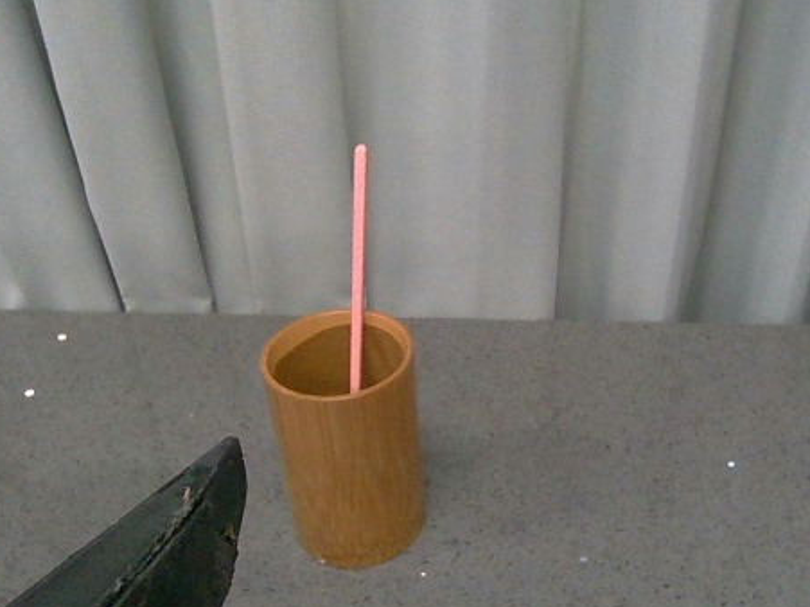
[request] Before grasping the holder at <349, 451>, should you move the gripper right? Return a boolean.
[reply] false
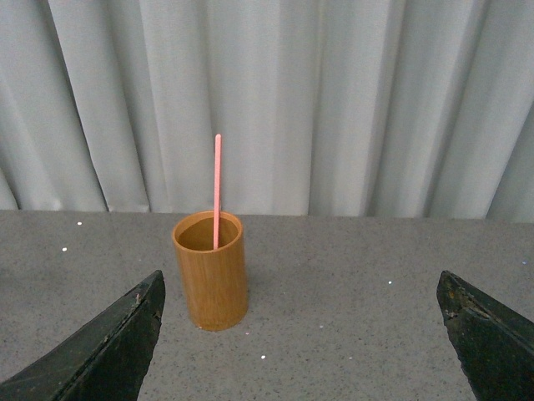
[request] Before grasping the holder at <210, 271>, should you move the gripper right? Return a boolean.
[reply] false
